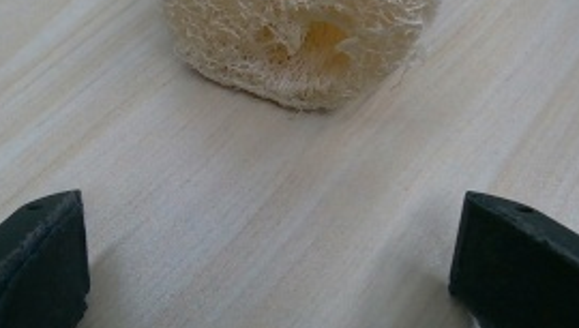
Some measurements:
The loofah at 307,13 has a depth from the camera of 101 millimetres.
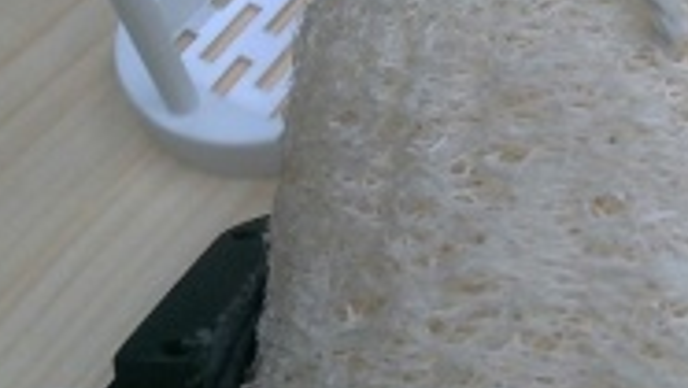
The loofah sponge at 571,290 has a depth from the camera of 49 millimetres.
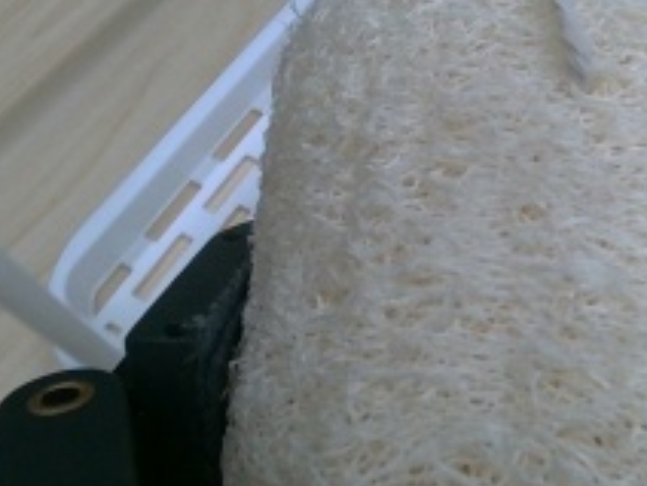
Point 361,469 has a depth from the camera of 49 millimetres.
